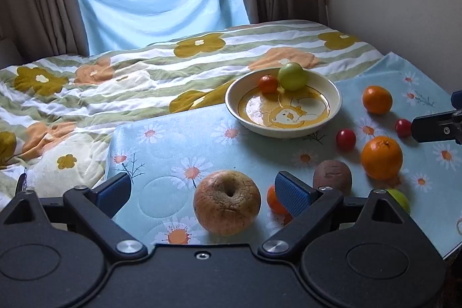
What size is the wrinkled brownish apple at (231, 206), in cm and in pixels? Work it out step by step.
Real size ≈ 6.5 cm
Edges: (199, 183), (252, 221)
Apparent size = sqrt((252 - 199)^2 + (221 - 183)^2) = 65 px
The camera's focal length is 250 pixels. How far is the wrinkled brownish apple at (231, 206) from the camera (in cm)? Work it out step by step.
Distance from the camera = focal length * real size / apparent size = 250 * 6.5 / 65 = 25.0 cm
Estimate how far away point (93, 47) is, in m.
1.618
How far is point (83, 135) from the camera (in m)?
0.796
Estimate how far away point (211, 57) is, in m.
1.094
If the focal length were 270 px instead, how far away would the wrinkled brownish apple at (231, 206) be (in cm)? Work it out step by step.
Distance from the camera = focal length * real size / apparent size = 270 * 6.5 / 65 = 27.0 cm
